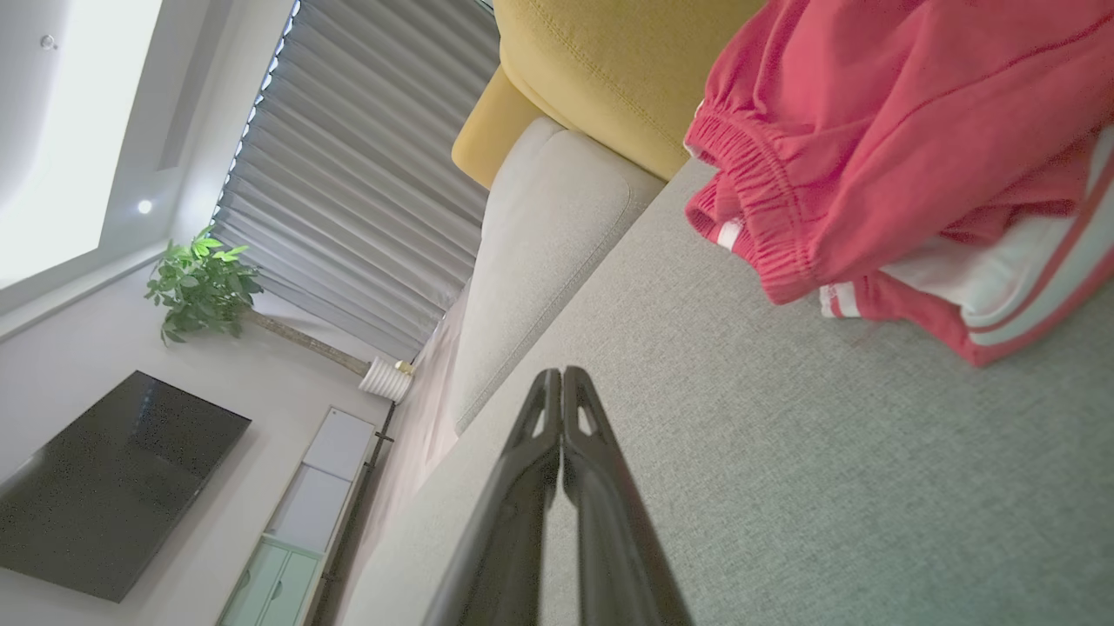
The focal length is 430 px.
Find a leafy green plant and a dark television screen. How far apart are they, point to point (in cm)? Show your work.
Leafy green plant: pixel (199, 283), depth ≈ 301.1 cm
Dark television screen: pixel (113, 488), depth ≈ 208.6 cm
Gap in the image plane ≈ 122.3 cm
Depth gap = 301.1 − 208.6 = 92.5 cm
Total distance = √(gap in the image plane² + depth gap²) = √(122.3² + 92.5²) = 153.3 cm
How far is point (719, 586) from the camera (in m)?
0.172
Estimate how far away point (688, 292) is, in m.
0.276
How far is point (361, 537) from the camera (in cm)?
243.0
